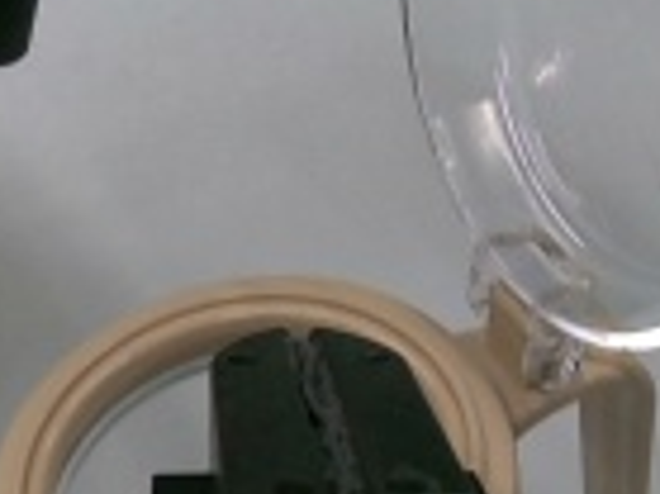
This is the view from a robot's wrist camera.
How far is the surface at <334, 372> from where the picture was taken (inches)? Number only. 3.9
Tell me: the surface at <439, 491> or the surface at <296, 168>, which is nearer the camera? surface at <439, 491>
Looking at this photo, what's the depth of the surface at <111, 235> (inches)? Number only. 13.2
